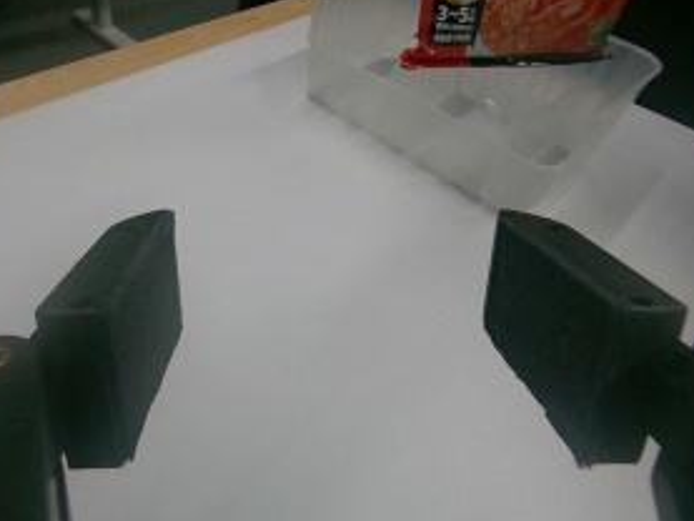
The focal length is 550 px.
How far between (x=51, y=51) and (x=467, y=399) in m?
1.89

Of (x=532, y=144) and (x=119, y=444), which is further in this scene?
(x=532, y=144)

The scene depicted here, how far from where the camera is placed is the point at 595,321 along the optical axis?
0.265ft

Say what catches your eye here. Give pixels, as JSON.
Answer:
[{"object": "bin", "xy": [519, 141]}]

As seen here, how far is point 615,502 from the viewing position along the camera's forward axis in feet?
0.88

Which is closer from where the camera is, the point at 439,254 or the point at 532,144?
the point at 439,254

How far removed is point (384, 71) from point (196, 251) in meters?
0.28

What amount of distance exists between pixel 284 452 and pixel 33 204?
8.68 inches

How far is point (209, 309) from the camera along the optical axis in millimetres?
298

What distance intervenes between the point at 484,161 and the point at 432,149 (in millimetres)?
42

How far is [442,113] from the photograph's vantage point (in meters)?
0.39

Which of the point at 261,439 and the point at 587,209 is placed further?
the point at 587,209

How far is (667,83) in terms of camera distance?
1.961 feet

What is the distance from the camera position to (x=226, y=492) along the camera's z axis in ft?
0.76

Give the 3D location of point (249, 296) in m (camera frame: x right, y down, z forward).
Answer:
(-0.056, 0.021, 0.309)

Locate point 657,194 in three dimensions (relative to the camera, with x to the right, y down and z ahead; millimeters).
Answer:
(256, -55, 471)

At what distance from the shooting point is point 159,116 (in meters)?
0.41

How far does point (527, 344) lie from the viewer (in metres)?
0.10
